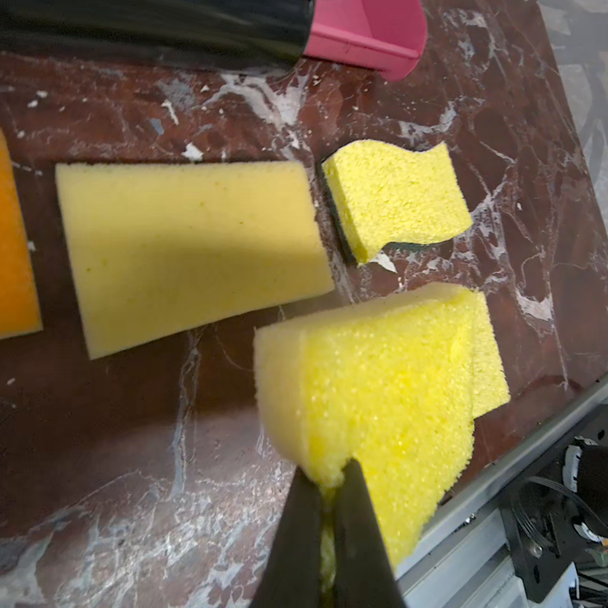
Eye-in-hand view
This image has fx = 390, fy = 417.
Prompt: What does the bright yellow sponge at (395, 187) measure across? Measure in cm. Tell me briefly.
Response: 6.5 centimetres

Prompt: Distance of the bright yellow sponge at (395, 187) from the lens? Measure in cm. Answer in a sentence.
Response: That's 25.5 centimetres.

